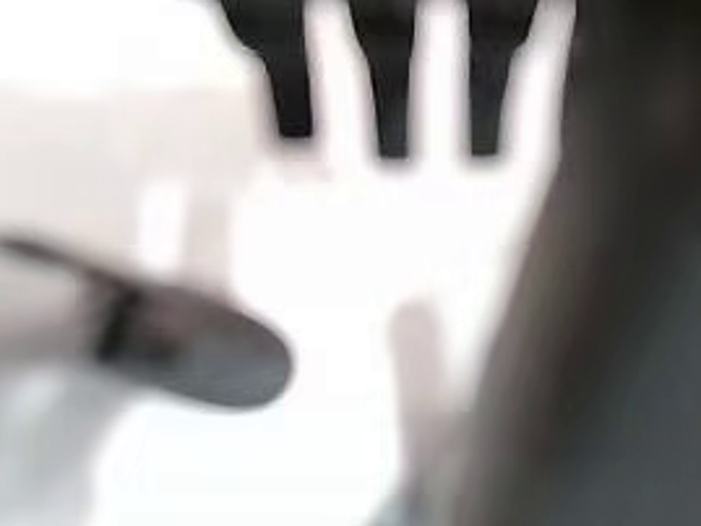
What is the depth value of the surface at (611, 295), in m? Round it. 0.06 m.
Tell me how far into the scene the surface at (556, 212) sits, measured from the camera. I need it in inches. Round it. 3 in.
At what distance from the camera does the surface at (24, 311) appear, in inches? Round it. 12 in.
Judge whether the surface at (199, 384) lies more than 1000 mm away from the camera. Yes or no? No.
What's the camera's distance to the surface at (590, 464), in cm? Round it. 8 cm.
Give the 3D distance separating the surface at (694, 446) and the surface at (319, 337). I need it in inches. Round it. 18 in.
